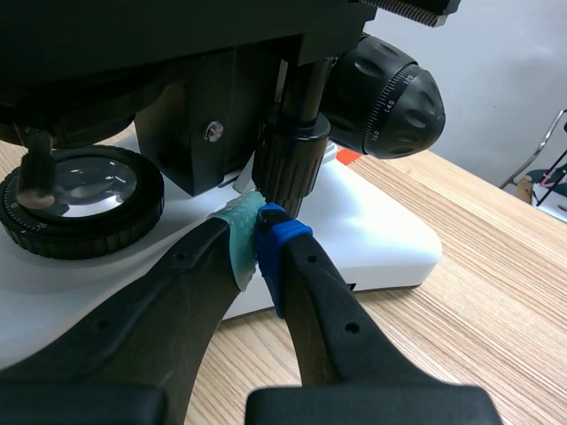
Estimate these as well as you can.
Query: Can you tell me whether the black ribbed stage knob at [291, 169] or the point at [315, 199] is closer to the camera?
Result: The black ribbed stage knob at [291, 169]
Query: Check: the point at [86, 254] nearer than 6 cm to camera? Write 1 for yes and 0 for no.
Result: 0
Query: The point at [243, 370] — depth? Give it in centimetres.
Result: 18.9 cm
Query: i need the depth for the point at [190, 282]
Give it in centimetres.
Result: 8.5 cm
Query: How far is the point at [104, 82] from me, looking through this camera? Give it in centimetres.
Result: 8.1 cm
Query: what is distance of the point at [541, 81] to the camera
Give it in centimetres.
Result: 97.1 cm
